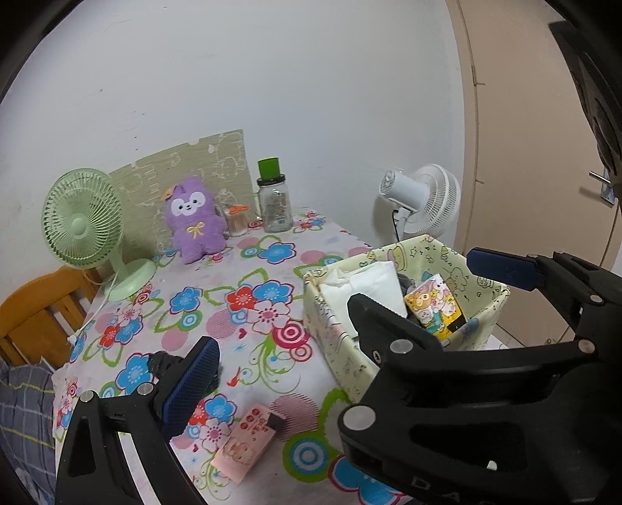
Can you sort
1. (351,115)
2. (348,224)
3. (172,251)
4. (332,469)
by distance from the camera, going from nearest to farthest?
1. (332,469)
2. (172,251)
3. (351,115)
4. (348,224)

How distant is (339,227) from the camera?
59.3 centimetres

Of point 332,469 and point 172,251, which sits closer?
point 332,469

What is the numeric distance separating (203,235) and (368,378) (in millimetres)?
500

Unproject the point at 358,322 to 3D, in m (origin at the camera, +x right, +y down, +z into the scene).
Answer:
(0.019, 0.022, 0.101)

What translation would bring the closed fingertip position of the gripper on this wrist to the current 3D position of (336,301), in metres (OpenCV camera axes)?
(0.024, -0.003, 0.122)

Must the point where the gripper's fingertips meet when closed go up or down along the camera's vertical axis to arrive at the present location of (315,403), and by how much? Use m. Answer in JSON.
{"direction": "down", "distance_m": 0.110}

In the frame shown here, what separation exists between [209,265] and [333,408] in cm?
41.6

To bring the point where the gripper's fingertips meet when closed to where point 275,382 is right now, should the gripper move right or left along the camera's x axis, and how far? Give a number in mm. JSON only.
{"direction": "left", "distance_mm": 45}

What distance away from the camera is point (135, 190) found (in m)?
0.494

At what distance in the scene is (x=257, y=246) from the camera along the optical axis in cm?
55.3

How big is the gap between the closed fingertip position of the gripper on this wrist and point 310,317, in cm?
14.6

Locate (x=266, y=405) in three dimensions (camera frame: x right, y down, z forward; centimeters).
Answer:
(-5.3, 15.1, 23.7)

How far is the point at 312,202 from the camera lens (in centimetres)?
77.0

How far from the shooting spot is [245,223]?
2.056 feet

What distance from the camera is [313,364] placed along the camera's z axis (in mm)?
281

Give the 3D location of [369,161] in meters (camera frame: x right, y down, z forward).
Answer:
(0.201, -0.399, 0.788)

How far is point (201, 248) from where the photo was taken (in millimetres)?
528

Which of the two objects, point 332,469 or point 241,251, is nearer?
point 332,469

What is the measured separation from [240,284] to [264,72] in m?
0.594

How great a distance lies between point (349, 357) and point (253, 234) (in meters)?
0.503

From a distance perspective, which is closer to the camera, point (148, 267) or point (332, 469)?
point (332, 469)

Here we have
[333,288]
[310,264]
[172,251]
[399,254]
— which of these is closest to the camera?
[333,288]

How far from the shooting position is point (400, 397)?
53 millimetres

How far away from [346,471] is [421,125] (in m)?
1.107

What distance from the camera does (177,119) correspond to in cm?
46.1

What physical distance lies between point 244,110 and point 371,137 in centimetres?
45.0
